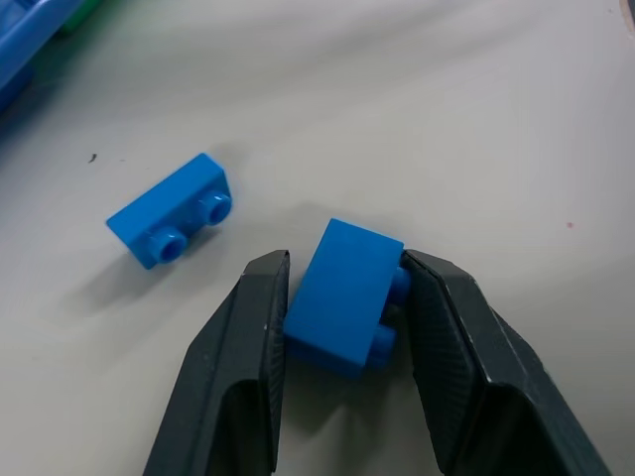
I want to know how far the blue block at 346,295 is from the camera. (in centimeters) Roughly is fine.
9 cm

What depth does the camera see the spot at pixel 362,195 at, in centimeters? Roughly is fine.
11 cm

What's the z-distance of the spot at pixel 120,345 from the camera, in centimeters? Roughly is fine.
10 cm

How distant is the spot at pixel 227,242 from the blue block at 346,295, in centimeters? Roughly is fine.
4 cm

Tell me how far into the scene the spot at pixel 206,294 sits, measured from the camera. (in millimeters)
103 mm

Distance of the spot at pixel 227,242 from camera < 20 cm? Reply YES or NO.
YES

